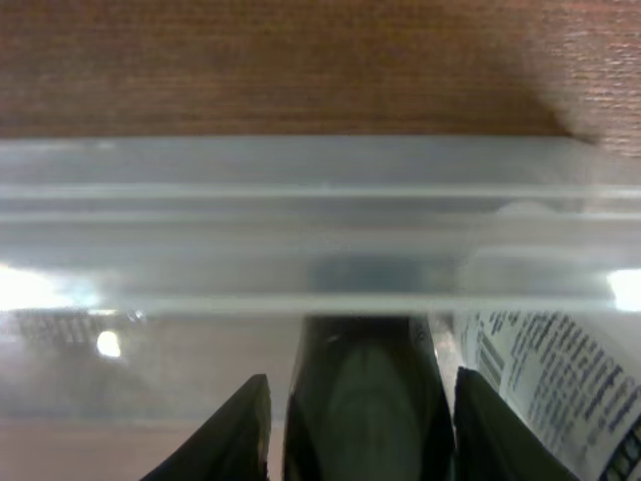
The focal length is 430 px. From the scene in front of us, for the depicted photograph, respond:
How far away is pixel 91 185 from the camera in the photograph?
141 mm

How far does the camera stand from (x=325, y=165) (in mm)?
132

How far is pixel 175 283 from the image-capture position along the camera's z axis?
0.15m

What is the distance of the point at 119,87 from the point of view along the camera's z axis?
12.8 centimetres

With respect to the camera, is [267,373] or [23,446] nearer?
[267,373]

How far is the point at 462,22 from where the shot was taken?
0.11 m

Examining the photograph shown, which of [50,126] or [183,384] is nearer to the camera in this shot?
[50,126]

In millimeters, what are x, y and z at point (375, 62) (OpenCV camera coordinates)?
(15, -49, 119)

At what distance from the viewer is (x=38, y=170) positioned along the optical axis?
0.14 m

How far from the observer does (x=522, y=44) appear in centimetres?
11.4

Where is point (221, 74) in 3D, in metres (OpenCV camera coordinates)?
(-0.028, -0.047, 0.124)

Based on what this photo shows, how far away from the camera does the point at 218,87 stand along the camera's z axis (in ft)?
0.41

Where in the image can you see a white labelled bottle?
(564, 400)

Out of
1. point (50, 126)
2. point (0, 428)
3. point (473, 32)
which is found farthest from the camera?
point (0, 428)

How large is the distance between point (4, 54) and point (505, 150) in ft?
0.48

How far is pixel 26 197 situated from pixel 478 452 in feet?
0.49

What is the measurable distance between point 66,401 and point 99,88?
127mm

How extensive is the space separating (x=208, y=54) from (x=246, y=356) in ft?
0.34
